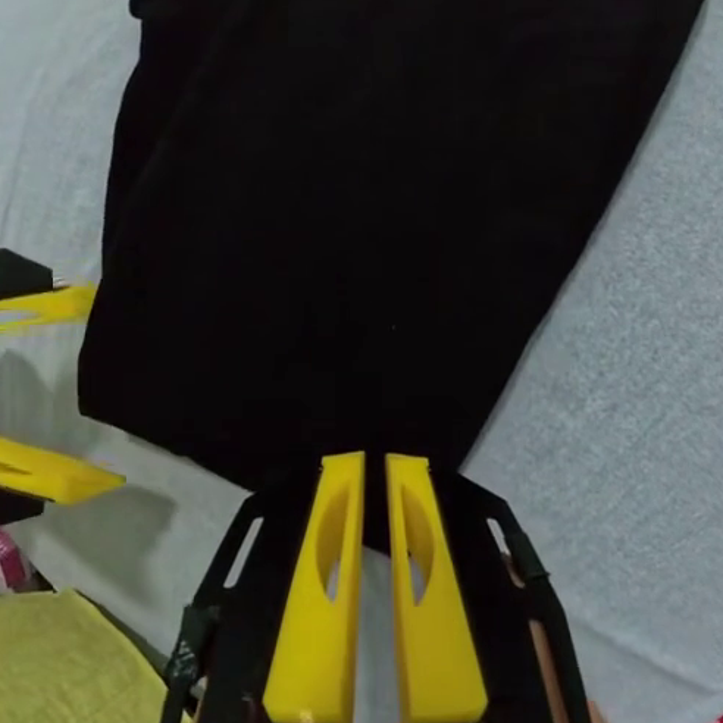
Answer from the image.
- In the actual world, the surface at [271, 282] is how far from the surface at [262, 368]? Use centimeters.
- Approx. 4.2cm.
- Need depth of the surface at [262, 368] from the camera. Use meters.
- Approx. 0.202m.
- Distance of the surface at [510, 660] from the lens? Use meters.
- Approx. 0.054m.
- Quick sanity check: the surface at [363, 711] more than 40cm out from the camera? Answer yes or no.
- No.
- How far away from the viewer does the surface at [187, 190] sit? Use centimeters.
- Approx. 19.1cm.
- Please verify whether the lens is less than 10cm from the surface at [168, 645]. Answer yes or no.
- No.
